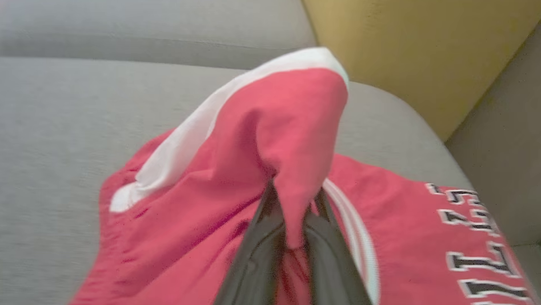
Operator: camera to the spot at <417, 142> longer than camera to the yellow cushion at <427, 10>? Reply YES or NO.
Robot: NO
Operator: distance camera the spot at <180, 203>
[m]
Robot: Its depth is about 0.127 metres.
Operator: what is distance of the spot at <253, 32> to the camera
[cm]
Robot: Somewhere near 50.1 centimetres.
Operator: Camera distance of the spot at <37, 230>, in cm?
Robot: Somewhere near 18.5 centimetres.
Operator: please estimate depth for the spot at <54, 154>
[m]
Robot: The spot at <54, 154> sits about 0.227 metres away.
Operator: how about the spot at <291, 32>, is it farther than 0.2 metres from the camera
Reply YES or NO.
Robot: YES
